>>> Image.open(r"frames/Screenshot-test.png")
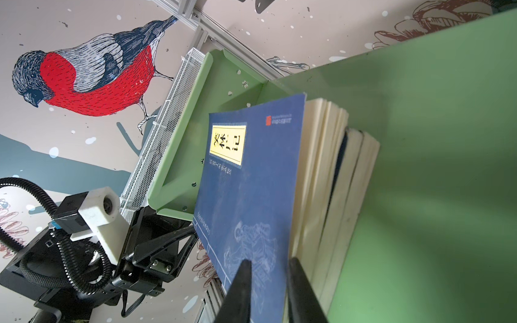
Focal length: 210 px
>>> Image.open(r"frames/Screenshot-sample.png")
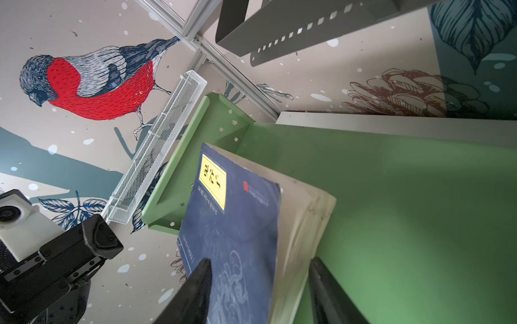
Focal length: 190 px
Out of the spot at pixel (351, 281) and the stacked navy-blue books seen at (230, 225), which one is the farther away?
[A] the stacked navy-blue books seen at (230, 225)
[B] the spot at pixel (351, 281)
[A]

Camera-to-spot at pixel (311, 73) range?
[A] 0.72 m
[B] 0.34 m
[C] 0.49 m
[C]

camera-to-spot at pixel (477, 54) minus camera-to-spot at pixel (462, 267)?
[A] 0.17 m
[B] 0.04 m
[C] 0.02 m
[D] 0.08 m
[A]

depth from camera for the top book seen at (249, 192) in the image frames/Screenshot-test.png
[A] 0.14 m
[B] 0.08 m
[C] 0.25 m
[A]

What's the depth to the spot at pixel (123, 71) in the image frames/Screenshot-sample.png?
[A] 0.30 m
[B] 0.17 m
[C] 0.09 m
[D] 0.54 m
[D]

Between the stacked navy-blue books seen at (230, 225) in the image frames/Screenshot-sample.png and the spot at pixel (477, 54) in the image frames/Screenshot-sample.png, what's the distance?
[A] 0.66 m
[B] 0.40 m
[B]

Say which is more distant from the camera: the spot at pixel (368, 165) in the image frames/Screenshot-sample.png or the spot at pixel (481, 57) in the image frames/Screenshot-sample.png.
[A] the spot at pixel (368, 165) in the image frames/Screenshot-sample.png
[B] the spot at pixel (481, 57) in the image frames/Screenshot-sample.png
[B]

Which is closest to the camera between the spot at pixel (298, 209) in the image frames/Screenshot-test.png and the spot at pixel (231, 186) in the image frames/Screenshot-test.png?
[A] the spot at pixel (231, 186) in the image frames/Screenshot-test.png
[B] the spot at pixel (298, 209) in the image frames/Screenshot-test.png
[B]

